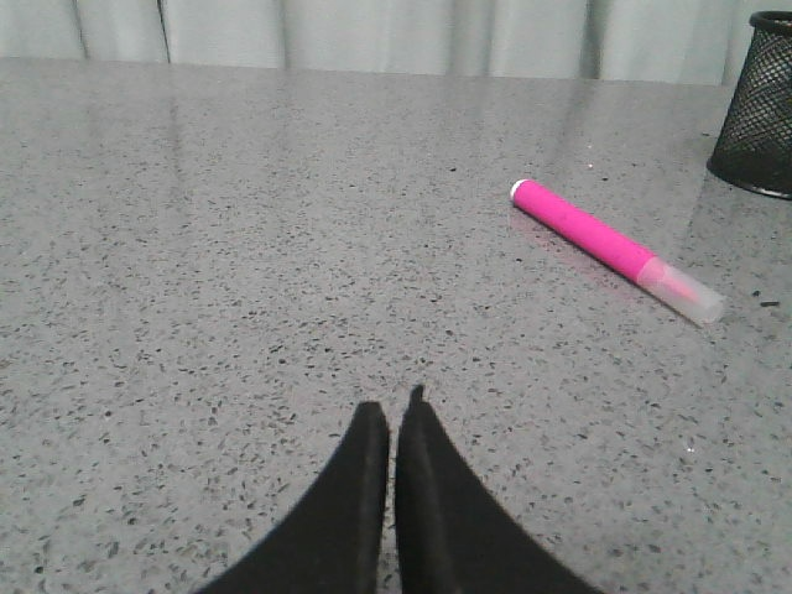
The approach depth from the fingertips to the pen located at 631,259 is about 17 cm.
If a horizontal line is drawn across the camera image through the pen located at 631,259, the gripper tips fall below it.
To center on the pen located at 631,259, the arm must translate right.
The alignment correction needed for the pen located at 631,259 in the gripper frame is 11 cm right and 2 cm down.
